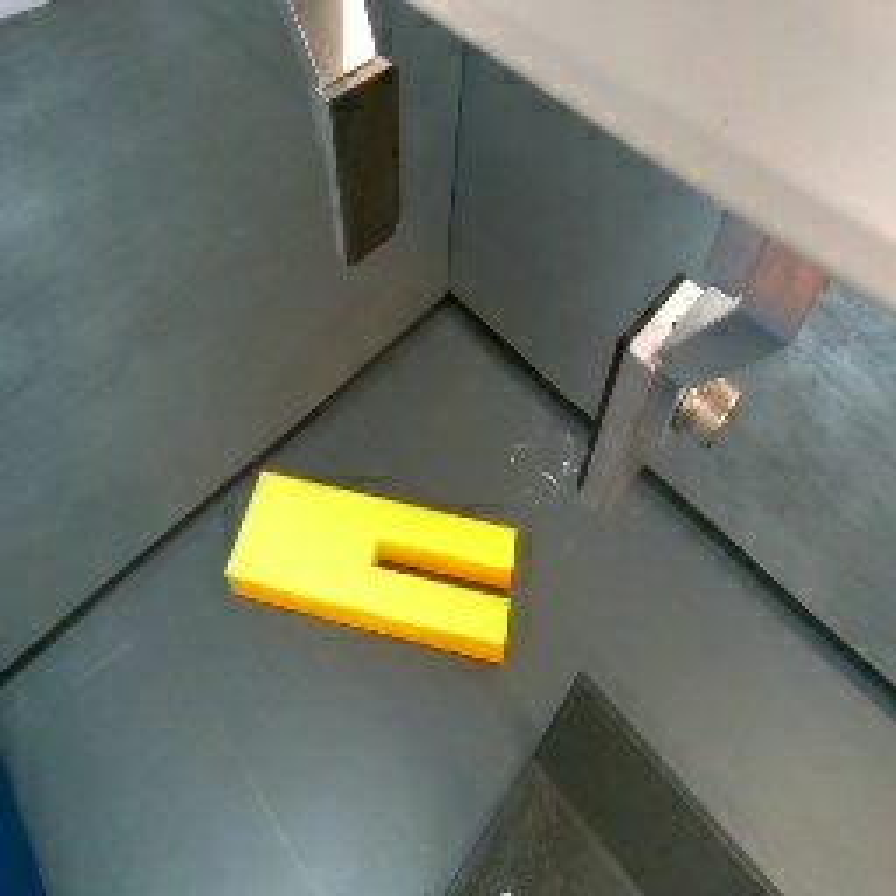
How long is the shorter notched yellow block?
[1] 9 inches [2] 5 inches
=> 2
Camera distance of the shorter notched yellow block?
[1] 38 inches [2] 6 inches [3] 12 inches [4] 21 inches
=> 3
